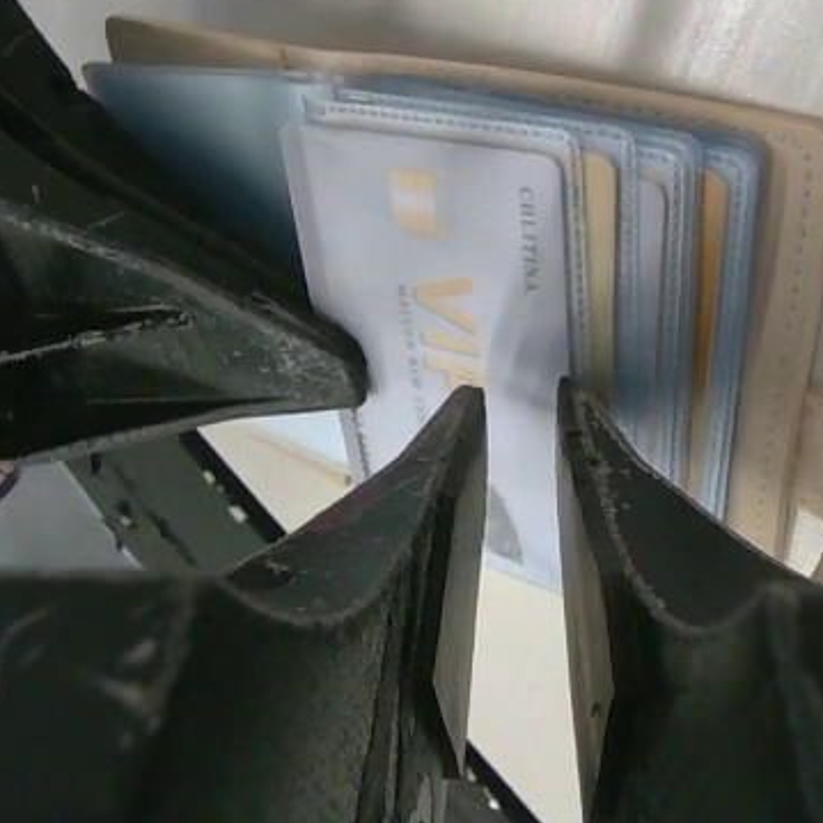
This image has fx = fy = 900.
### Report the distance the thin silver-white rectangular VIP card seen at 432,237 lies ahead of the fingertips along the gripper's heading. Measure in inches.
1.0 inches or so.

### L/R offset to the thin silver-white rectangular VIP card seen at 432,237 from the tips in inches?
0.6 inches to the left to line up with the thin silver-white rectangular VIP card seen at 432,237.

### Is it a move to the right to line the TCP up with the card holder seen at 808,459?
yes

